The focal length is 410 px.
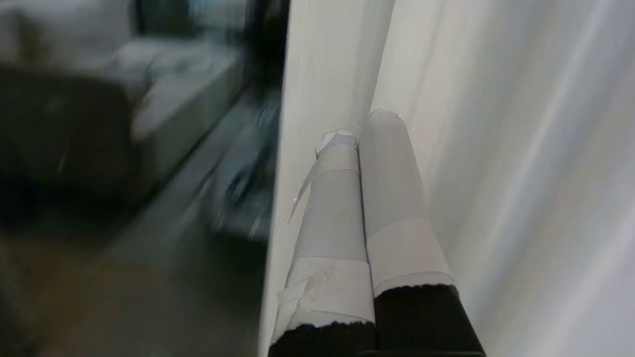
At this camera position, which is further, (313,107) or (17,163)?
(17,163)

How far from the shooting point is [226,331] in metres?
1.009

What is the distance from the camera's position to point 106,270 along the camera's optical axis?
95.2 cm

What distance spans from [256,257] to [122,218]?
0.930 ft

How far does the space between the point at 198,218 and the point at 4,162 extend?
1.291 ft

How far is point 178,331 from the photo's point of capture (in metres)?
1.047

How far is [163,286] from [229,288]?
0.536 feet

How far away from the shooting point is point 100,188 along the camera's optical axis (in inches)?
31.56

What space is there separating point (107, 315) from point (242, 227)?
1.760 feet

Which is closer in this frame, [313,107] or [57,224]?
[313,107]

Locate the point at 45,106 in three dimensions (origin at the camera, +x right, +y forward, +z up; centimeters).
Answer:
(-46.8, 70.8, 12.4)

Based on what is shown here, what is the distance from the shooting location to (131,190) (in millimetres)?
792

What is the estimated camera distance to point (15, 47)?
649mm

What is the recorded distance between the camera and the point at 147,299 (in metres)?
0.993

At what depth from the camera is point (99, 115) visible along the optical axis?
700mm

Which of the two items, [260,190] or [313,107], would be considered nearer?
[313,107]

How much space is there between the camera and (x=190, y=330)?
3.394 feet

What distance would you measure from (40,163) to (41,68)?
213 millimetres

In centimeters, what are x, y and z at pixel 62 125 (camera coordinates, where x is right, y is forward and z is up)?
(-45.0, 72.6, 9.5)

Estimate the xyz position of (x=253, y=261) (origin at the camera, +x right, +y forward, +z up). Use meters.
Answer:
(-0.130, 0.850, -0.170)

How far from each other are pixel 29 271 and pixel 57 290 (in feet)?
0.260
